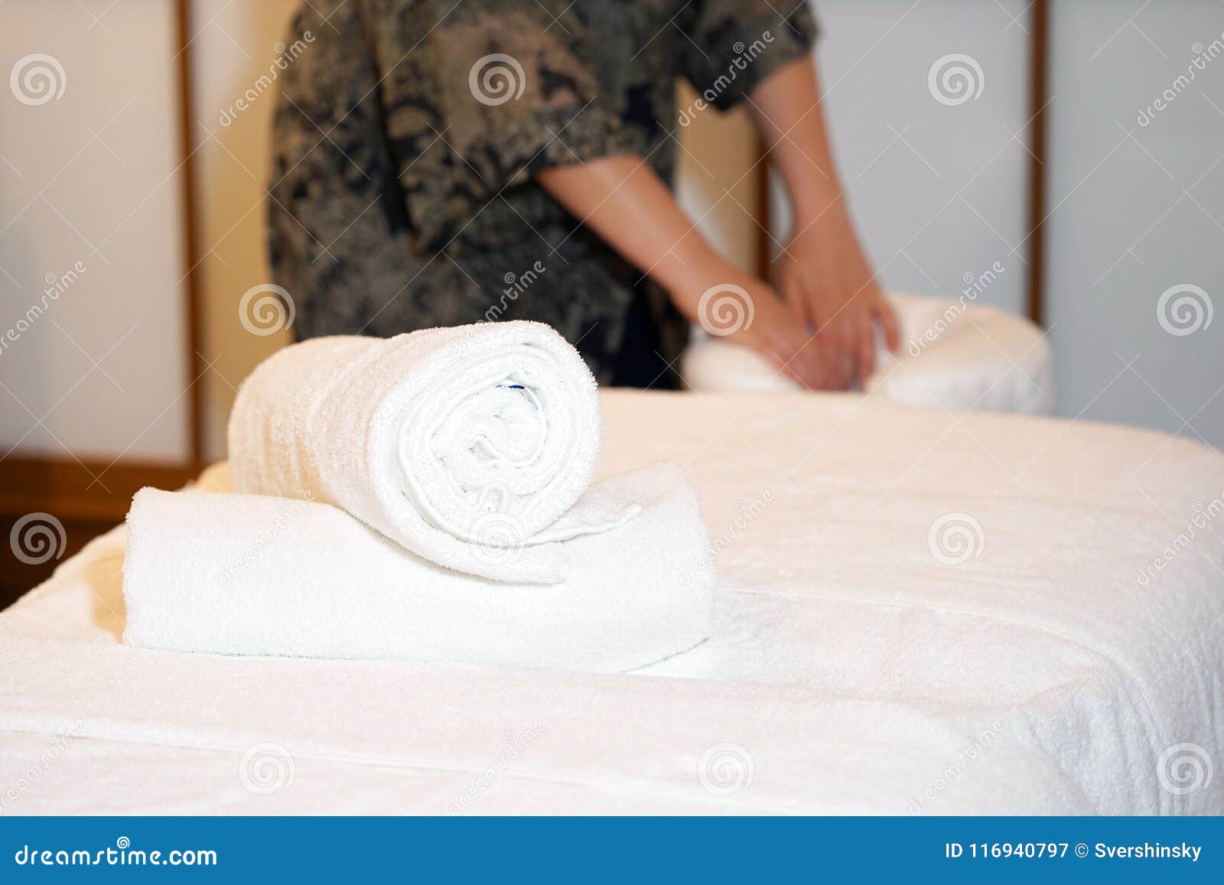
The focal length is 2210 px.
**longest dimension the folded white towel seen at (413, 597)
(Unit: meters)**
0.350 meters.

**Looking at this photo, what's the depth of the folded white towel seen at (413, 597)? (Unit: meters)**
1.302 meters.

